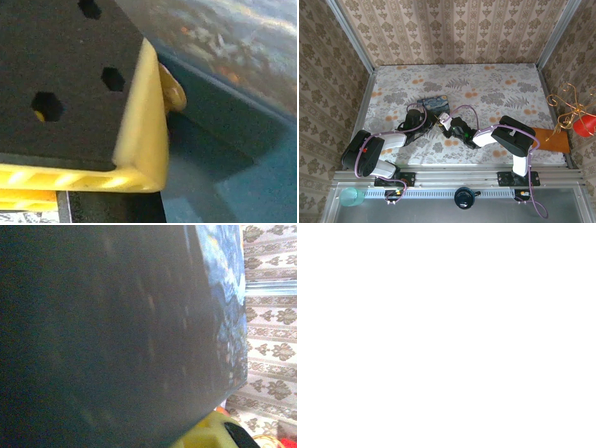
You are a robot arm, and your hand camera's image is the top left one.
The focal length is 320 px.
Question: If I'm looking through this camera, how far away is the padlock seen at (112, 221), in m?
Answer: 0.081

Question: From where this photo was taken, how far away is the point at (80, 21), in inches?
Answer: 2.6

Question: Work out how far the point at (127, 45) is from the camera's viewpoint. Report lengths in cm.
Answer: 7.3

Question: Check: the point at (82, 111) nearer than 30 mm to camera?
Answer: Nope.

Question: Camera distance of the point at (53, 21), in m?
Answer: 0.060

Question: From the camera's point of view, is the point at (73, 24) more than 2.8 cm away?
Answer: Yep.

